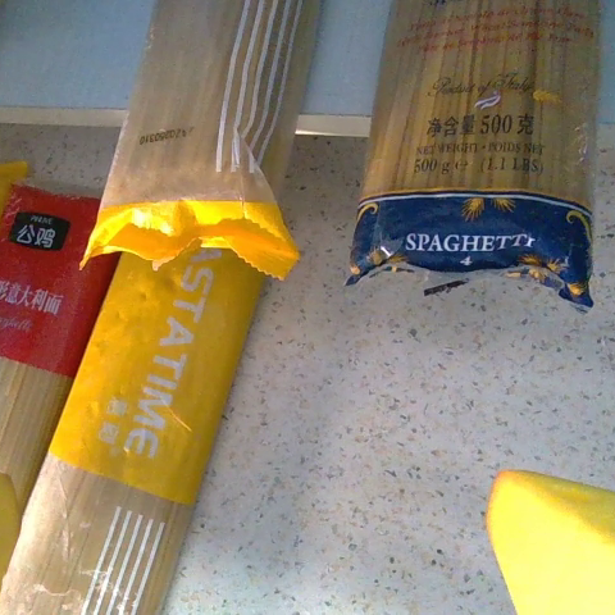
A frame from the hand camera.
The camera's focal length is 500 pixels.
Prompt: Operator check: the blue-ended pack left or right of TCP?
Response: right

Prompt: What is the depth gap between the gripper fingertips and the blue-ended pack, along the approach direction only? Give it in mm.
Response: 101

Prompt: Compute the up-down displacement of the blue-ended pack from the gripper's pointing axis in the gripper's own frame. Give it in mm.
Response: 40 up

